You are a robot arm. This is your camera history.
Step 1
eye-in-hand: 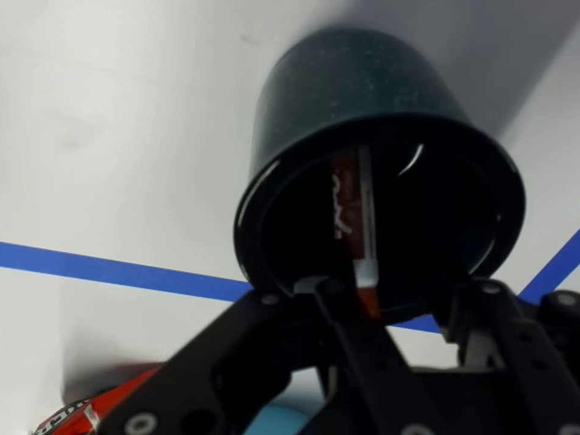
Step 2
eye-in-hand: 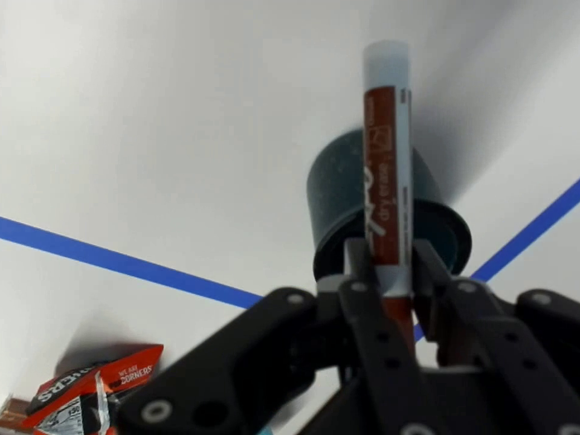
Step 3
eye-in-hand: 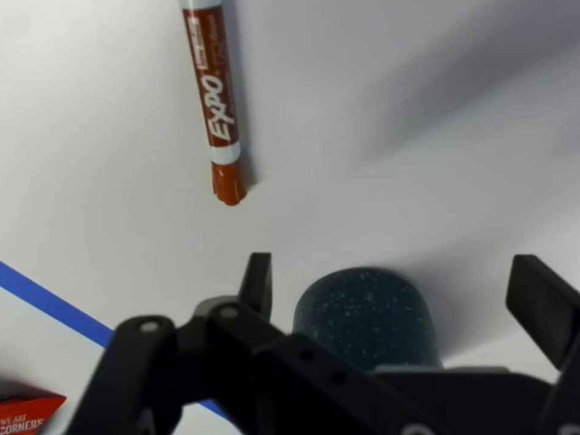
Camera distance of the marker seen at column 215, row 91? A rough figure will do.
22 cm, roughly.
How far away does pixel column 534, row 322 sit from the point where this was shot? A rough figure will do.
The depth is 14 cm.
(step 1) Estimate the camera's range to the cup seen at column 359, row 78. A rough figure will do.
Somewhere near 16 cm.
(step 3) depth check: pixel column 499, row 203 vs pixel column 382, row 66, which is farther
Pixel column 499, row 203 is the more distant one.
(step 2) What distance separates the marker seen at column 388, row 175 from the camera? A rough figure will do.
Depth: 15 cm.
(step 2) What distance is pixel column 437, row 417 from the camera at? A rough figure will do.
Pixel column 437, row 417 sits about 7 cm away.
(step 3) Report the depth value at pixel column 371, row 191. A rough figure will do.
It's roughly 26 cm from the lens.
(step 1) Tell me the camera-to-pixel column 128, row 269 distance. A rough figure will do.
31 cm, roughly.
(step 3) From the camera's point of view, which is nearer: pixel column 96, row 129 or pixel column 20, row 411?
Pixel column 96, row 129 is in front.
